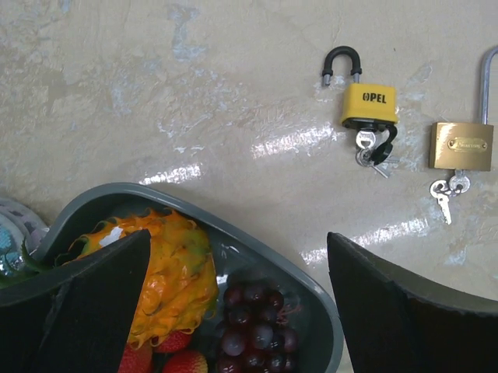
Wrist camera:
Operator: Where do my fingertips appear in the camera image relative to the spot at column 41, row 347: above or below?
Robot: above
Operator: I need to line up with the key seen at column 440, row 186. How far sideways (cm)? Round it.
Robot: 19cm right
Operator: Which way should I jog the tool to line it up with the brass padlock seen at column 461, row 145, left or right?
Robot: right
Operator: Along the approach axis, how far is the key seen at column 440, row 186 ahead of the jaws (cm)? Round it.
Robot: approx. 12cm
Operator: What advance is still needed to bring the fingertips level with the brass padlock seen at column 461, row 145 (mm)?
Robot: approx. 139mm
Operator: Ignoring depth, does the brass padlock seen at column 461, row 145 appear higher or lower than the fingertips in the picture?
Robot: higher
